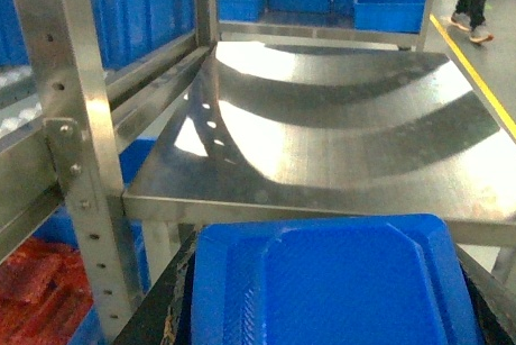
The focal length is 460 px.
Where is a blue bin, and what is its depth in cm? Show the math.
Pixel: (343, 309)
Edge pixels: (192, 310), (472, 310)
Span in pixels = 472 − 192 = 280 px
Real span ≈ 4.7 cm
Depth = focal length × real span / span in pixels = 460 × 4.7 / 280 = 7.7 cm
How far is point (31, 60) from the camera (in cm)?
44.5
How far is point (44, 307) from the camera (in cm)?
87.6
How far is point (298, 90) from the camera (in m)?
0.883
